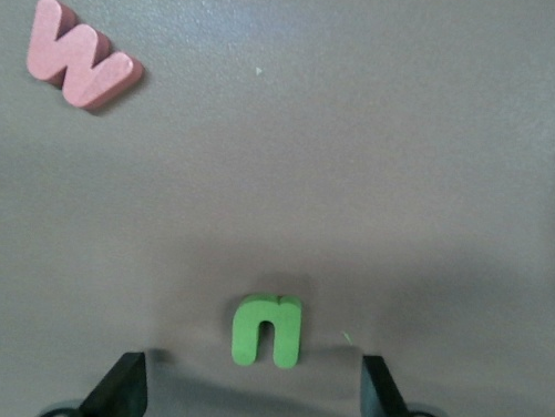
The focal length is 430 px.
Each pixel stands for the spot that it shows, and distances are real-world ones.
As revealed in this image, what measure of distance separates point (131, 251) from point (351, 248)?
0.078 metres

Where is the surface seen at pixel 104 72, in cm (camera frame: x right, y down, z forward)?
(-5.6, -4.4, 13.9)

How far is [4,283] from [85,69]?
0.083 meters

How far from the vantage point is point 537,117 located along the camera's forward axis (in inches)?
5.48

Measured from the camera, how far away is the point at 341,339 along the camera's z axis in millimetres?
152

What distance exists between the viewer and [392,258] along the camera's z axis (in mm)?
148

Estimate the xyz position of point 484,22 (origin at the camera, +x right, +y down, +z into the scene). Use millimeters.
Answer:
(67, -60, 137)

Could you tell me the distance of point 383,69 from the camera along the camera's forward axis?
14.0cm

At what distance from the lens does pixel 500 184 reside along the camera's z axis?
0.467 ft

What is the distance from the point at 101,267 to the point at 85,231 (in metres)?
0.014

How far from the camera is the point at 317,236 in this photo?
0.148 m

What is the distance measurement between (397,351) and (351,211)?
0.053m

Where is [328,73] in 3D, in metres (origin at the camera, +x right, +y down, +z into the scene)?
(0.017, -0.044, 0.141)

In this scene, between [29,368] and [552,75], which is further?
[29,368]

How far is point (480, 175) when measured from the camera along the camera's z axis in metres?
0.142

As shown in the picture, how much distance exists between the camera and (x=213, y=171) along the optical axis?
0.483 ft

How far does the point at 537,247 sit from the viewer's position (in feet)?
0.472

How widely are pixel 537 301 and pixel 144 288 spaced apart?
13.9 cm
